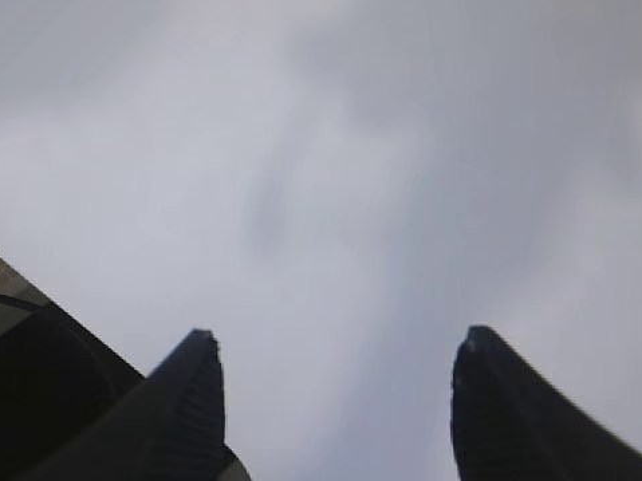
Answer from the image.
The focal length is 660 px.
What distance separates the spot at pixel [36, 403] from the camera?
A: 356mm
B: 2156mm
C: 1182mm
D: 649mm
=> D: 649mm
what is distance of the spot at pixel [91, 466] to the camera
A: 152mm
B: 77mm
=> B: 77mm
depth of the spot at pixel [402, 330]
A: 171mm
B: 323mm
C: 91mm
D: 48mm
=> B: 323mm
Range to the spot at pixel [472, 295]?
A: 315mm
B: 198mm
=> A: 315mm
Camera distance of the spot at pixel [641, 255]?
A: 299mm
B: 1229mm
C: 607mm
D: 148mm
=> A: 299mm
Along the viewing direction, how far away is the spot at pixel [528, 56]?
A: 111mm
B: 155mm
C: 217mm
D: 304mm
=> D: 304mm
